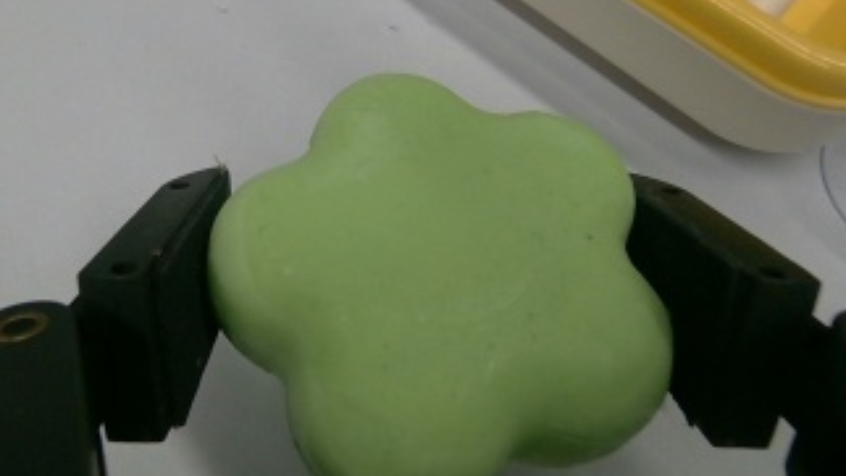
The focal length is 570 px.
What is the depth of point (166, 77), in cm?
14.9
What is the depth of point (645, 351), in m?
0.069
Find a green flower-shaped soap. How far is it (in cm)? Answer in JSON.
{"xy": [432, 290], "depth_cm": 6.9}
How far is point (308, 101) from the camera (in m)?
0.145
